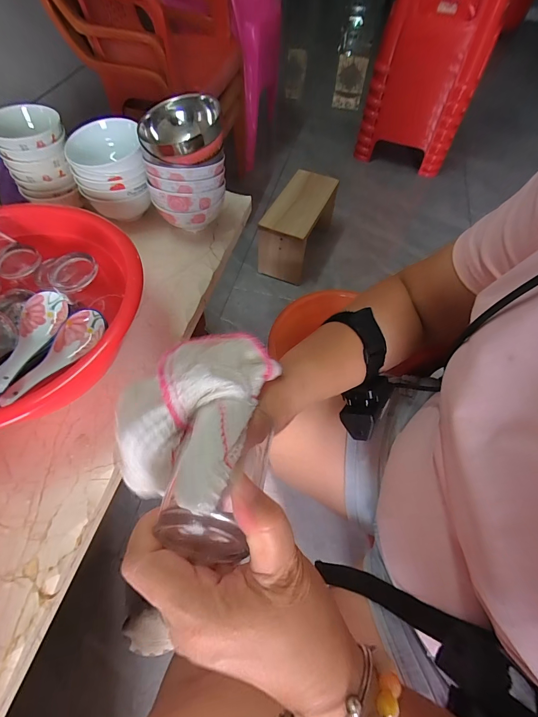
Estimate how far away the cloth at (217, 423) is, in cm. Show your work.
Endpoints: (224, 334), (147, 499)
True size ≈ 11.7 cm
Apparent size = sqrt((224 - 147)^2 + (499 - 334)^2) = 182 px
Focal length ≈ 330 px
Depth = focal length * true size / apparent size = 330 * 11.7 / 182 = 21.2 cm
